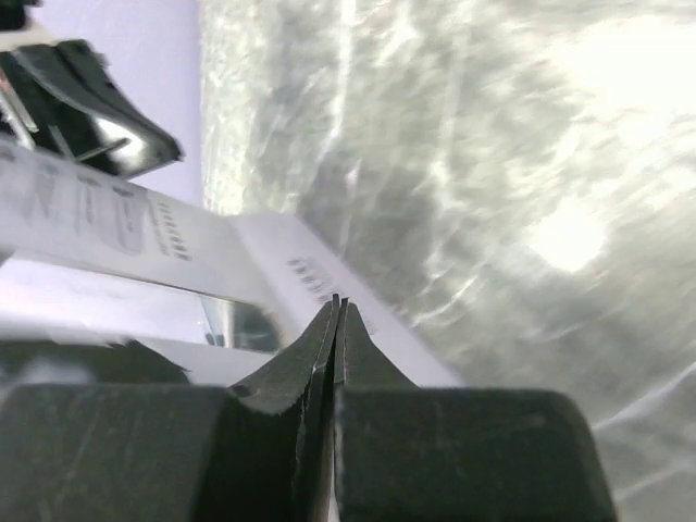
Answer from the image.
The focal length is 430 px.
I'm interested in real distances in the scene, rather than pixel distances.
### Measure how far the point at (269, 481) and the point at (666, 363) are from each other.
132 mm.

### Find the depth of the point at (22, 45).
291 mm.

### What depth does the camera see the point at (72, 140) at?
300 mm.

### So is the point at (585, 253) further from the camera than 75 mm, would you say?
Yes.

